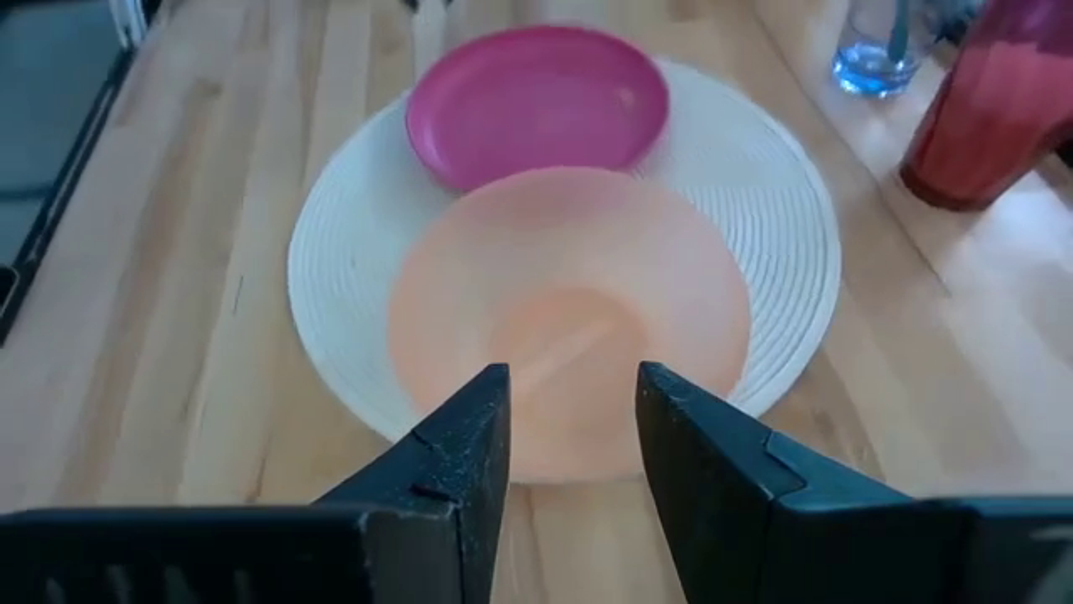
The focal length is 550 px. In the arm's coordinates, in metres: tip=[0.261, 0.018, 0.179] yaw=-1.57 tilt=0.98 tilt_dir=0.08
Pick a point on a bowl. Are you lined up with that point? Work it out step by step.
Bowl: at (570, 395)
Spot straight below the gripper: (598, 566)
Error right in the picture ≈ -0.010 m
Error up in the picture ≈ 0.087 m
Picture right, in the arm's axes = (cos(yaw), sin(yaw)) = (cos(-1.57), sin(-1.57)) = (0.001, -1.000)
Picture up, in the arm's axes = (-sin(yaw), cos(yaw)) = (1.000, 0.001)
Move = error right × picture right + error up × picture up = -0.010 × (0.001, -1.000) + 0.087 × (1.000, 0.001) = (0.087, 0.010) m
New position = tip + move = (0.261, 0.018) + (0.087, 0.010) = (0.348, 0.028) m
Length of the move = √(0.087² + 0.010²) = 0.088 m
Lined up (within 0.02 m)? 0.088 ≥ 0.02, so no
